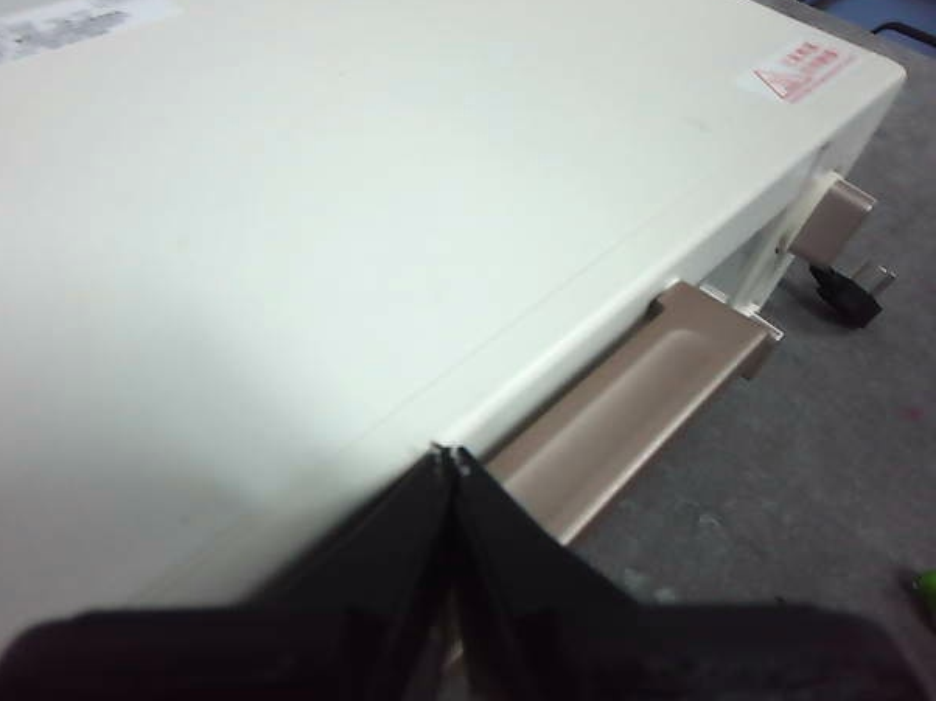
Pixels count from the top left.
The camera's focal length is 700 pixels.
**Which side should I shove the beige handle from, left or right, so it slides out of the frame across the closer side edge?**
left

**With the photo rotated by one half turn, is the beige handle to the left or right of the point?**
left

